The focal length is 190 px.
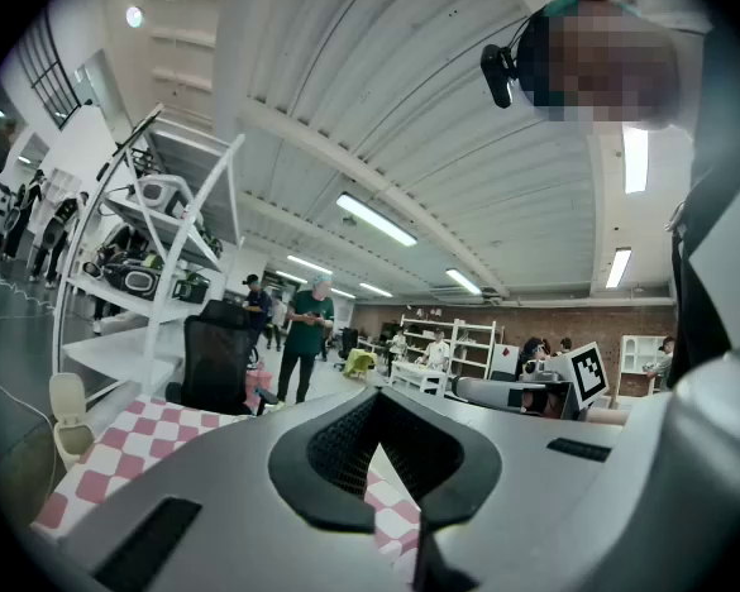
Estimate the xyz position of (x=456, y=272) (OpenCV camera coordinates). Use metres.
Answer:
(1.494, -0.406, 3.123)

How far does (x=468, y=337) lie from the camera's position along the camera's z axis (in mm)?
4316

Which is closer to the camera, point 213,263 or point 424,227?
point 213,263

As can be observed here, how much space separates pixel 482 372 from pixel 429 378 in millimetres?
1664

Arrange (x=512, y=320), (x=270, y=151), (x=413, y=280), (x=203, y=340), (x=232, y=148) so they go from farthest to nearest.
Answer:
1. (x=413, y=280)
2. (x=512, y=320)
3. (x=270, y=151)
4. (x=203, y=340)
5. (x=232, y=148)

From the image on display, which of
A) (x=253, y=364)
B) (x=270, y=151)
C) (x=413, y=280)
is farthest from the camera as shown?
(x=413, y=280)

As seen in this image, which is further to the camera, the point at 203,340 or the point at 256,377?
the point at 256,377

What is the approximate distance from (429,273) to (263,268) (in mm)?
4829

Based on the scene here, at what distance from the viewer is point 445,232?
8.447 feet

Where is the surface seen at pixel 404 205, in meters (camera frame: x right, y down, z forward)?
(0.405, -1.088, 2.133)

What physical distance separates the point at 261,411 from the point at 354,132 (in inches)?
96.44

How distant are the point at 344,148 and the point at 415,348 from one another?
4615 mm

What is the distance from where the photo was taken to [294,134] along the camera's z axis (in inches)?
55.96

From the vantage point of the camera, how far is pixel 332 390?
314.4 cm

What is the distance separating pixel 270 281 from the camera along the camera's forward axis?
576.8 centimetres

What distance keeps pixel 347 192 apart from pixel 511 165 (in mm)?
1710

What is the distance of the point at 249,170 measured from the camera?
224.6 cm

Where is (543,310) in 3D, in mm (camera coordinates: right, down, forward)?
(3719, 332, 3233)

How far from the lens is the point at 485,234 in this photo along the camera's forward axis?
2451 millimetres

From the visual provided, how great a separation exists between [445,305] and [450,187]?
384.4 centimetres

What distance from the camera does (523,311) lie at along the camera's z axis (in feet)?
11.746

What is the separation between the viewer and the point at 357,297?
5.688 metres

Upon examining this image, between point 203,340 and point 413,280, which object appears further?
point 413,280
